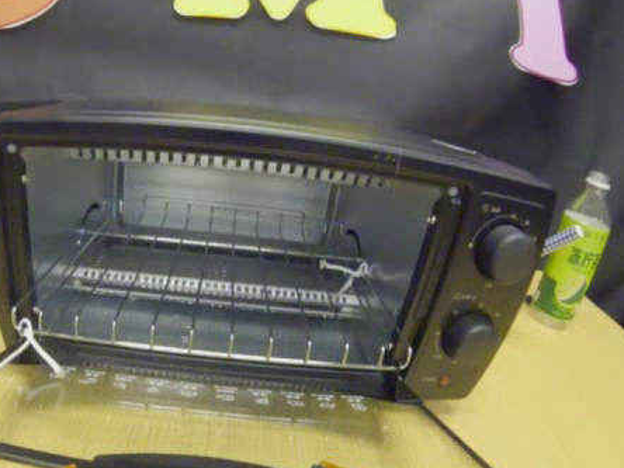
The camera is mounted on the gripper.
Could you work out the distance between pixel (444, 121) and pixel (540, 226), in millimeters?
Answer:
519
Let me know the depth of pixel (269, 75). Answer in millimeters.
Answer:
653
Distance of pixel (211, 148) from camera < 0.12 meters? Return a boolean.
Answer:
false
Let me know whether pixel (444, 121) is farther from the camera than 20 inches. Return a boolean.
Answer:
true
